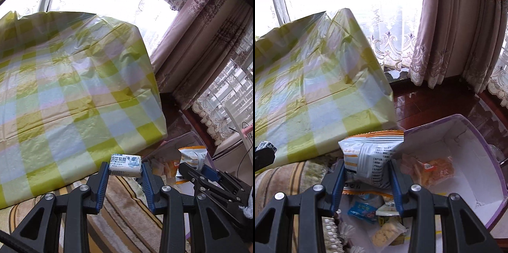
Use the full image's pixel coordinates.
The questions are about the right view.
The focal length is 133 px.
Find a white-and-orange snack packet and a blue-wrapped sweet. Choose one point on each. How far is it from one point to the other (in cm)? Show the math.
White-and-orange snack packet: at (370, 158), depth ~ 10.0 cm
Blue-wrapped sweet: at (363, 211), depth ~ 21.6 cm
Difference in the image plane ~ 13.4 cm
Depth difference = 21.6 - 10.0 = 11.6 cm
Straight-line distance = sqrt(difference in the image plane**2 + depth difference**2) = sqrt(13.4**2 + 11.6**2) = 17.7 cm
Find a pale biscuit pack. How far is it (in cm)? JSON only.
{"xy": [387, 231], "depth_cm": 19.9}
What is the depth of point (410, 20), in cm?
74.9
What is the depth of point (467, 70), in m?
1.062
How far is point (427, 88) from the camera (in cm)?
122.9
